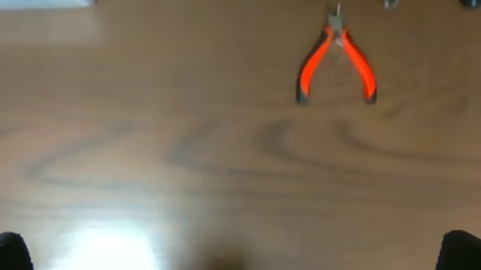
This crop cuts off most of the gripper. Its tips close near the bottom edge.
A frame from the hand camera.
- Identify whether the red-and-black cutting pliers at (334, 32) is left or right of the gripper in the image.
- right
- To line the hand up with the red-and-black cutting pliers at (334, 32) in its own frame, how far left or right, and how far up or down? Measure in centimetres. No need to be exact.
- right by 11 cm and down by 4 cm
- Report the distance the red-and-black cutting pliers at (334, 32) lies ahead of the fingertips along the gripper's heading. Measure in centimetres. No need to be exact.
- 36 cm
